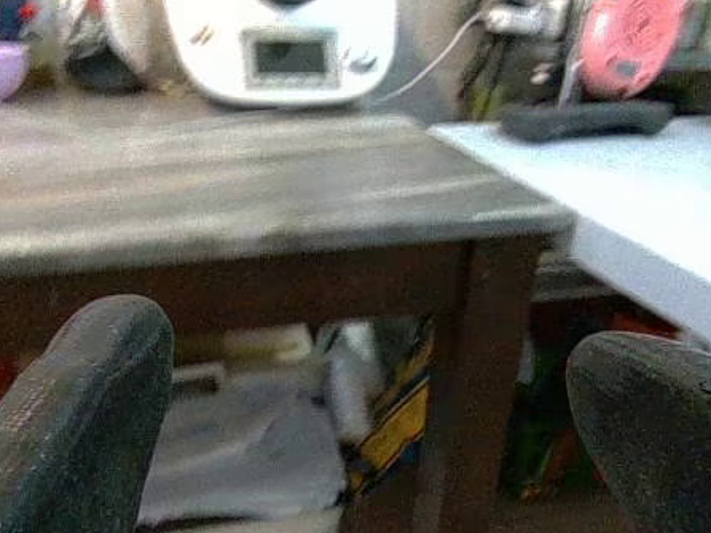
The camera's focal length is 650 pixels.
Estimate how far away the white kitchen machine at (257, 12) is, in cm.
80.3
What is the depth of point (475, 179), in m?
0.567
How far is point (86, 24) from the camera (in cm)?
91.6
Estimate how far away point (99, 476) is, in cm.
7.2
